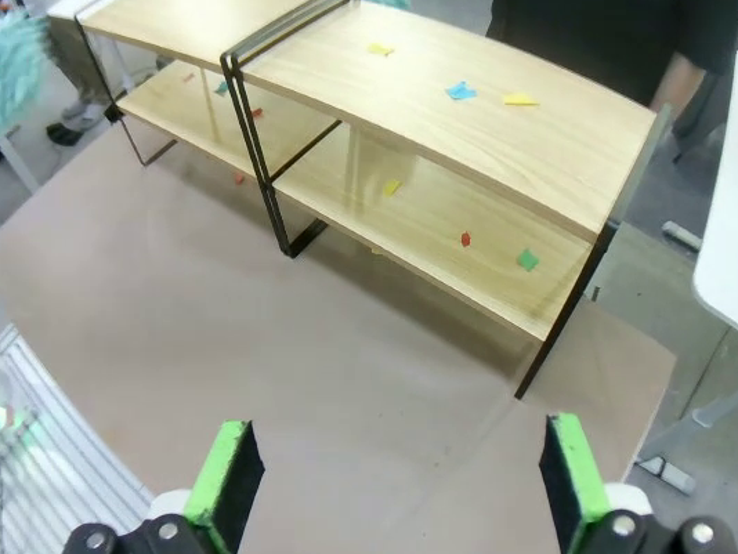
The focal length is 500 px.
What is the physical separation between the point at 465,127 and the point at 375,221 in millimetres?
207

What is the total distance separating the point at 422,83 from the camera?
456 mm

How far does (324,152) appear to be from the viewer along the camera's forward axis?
673mm

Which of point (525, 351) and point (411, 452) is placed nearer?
point (411, 452)

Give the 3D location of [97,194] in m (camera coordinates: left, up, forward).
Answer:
(0.543, 0.172, 0.891)

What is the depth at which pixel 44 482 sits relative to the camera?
71.5 centimetres

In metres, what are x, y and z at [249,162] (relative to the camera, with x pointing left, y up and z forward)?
(0.165, 0.159, 0.664)

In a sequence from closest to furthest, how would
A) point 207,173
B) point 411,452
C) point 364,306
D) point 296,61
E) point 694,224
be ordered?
point 296,61, point 411,452, point 364,306, point 207,173, point 694,224

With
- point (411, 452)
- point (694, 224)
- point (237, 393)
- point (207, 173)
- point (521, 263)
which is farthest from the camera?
point (694, 224)

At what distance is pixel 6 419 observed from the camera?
0.77 m

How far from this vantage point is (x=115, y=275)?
0.78 metres

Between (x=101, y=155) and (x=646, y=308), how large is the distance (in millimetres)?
1786

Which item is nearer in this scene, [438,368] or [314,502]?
[314,502]

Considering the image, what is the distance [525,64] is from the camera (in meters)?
0.47

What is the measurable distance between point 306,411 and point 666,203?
195.5cm

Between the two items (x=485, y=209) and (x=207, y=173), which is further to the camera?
(x=207, y=173)

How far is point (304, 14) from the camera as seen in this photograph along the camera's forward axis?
53.0 centimetres

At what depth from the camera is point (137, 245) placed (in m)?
0.81

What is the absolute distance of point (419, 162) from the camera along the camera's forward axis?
650mm

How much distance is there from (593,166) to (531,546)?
1.435 ft

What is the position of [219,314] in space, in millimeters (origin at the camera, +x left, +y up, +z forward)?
(224, -54, 723)

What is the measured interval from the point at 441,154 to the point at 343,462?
0.40 m

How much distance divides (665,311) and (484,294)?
1477 mm
